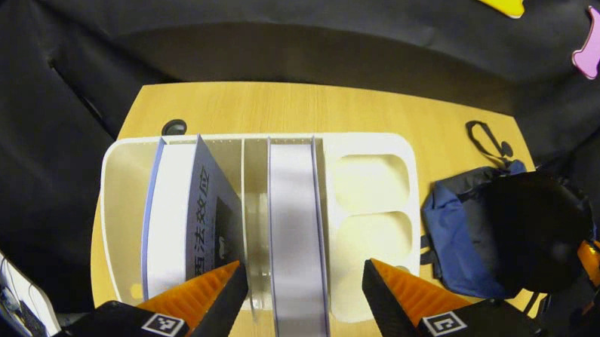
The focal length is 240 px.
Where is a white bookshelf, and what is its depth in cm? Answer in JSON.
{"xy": [119, 193], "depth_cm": 21.3}
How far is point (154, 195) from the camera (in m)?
0.137
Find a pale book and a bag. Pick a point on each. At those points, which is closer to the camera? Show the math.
Pale book: at (296, 231), depth ≈ 14.8 cm
Bag: at (455, 238), depth ≈ 37.0 cm
Comparison: 14.8 < 37.0
Closer: pale book
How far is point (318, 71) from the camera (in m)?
0.476
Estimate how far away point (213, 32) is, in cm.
34.8
